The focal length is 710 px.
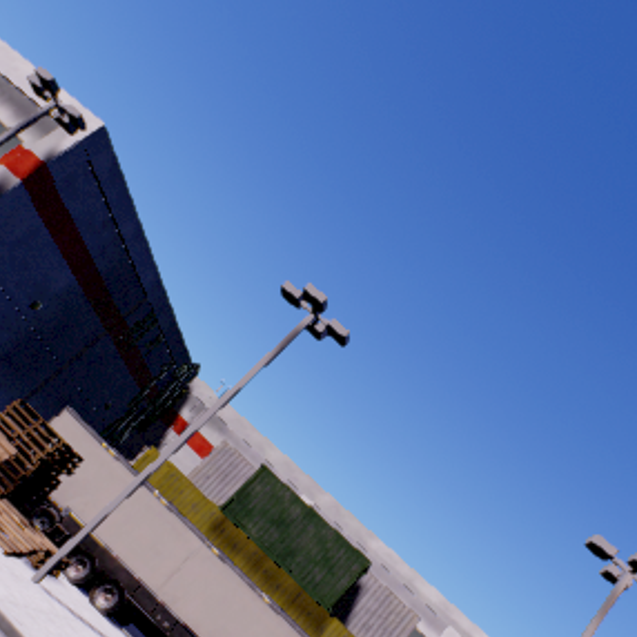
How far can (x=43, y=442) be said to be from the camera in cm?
1978

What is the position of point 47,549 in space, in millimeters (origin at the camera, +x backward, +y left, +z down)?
(-18357, 6865, 5971)

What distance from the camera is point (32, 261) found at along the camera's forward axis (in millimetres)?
27518

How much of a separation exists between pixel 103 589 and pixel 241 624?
5366mm

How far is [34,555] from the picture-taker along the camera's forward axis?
17.9 meters

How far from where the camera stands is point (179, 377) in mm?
42817

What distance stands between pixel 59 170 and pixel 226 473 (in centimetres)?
1566

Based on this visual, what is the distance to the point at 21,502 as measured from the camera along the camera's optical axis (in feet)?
66.5

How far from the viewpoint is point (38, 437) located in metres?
19.8

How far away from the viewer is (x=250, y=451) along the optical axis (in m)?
42.9

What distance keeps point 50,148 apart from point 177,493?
14887mm

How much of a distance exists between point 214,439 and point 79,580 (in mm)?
21950

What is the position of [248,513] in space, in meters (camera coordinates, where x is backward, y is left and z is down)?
(-30.38, 2.93, 8.48)

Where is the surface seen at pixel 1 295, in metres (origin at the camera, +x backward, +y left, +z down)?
(-27.35, 11.68, -0.74)

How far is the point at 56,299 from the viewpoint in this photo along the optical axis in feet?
98.5

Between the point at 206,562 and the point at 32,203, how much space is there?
14.0 m

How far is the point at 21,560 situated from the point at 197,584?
8.22 metres

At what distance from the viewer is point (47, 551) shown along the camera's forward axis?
18.4 meters
